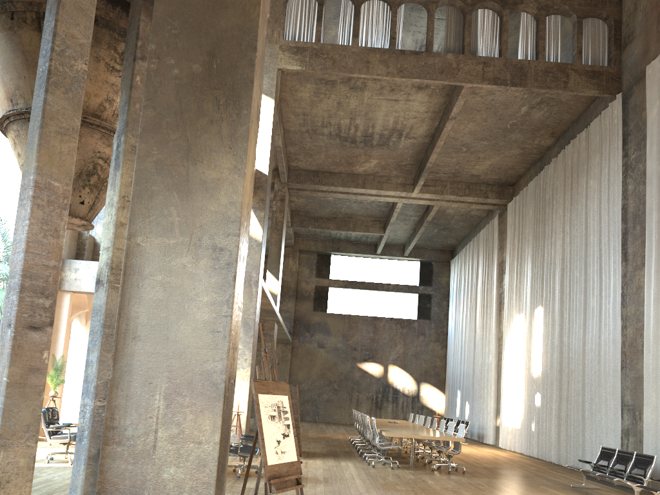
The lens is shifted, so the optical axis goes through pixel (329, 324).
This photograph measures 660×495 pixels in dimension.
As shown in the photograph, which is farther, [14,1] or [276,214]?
[276,214]

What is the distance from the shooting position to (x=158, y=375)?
5.33 m

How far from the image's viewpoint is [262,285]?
1335 cm

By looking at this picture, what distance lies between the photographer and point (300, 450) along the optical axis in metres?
7.34

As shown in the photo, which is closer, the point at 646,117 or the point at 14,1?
the point at 14,1

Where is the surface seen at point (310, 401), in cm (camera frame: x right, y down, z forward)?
(-100, 391, 2873)

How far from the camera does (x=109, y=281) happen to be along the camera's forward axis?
6537 millimetres

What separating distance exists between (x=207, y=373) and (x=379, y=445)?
751 cm

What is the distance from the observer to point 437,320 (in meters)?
29.4

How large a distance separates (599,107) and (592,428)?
794cm

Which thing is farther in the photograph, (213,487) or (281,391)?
(281,391)

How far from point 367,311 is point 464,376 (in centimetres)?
3349

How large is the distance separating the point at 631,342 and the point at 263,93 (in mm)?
9741

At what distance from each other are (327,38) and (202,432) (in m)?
18.0

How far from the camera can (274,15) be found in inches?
519

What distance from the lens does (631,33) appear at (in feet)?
42.3

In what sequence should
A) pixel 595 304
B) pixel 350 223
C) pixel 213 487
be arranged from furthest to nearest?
pixel 350 223 > pixel 595 304 > pixel 213 487

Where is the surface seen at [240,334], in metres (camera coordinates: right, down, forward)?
(-1.93, 0.23, 12.26)

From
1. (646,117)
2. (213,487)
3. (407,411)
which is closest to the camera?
(213,487)

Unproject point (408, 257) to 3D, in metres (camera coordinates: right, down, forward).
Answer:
(4.10, -3.46, 29.44)

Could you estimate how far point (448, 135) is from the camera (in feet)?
55.4

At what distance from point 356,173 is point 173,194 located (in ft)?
51.0

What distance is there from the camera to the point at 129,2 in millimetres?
7425
